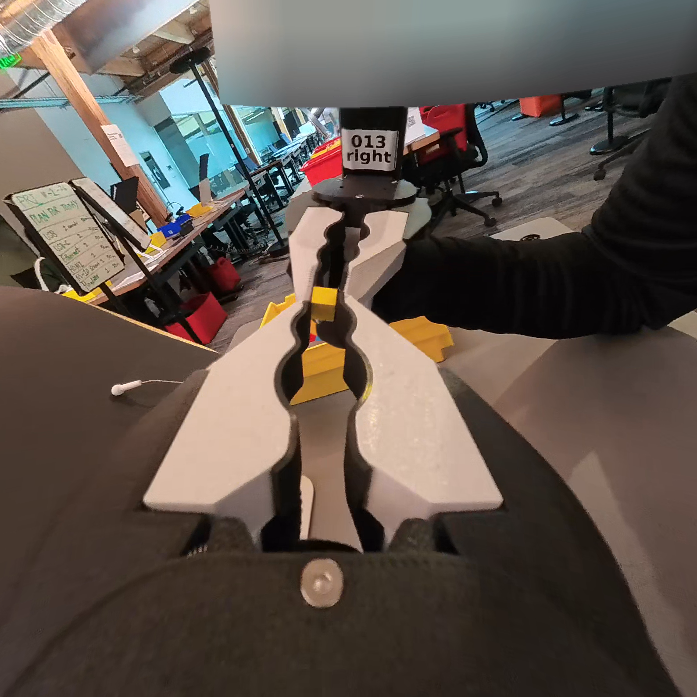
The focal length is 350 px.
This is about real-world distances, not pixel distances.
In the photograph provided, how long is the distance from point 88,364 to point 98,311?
0.082 metres

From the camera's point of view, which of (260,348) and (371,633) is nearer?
(371,633)

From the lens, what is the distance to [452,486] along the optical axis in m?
0.068

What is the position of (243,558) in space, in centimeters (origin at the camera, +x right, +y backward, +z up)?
(-1.6, -5.2, -3.1)

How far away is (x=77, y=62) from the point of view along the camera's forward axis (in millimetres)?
3736

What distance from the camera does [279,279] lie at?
10.773 feet

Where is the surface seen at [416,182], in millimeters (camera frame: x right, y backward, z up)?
(444, -2374, 1126)

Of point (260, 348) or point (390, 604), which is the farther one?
point (260, 348)

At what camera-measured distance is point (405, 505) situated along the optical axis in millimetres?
67

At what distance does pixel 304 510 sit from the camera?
41.2cm

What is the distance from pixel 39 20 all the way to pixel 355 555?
481.4 cm

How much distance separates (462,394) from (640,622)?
1.83 inches

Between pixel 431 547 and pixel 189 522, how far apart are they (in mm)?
41

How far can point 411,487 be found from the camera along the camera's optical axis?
67mm

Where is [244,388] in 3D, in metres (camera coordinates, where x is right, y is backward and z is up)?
(-0.026, -0.087, -0.010)

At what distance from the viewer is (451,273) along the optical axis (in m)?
0.321

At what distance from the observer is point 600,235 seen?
1.203 ft

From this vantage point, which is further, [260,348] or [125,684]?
[260,348]

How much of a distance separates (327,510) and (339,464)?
60 millimetres

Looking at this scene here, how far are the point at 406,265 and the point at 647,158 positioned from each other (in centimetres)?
22.3

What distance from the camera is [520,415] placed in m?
0.411
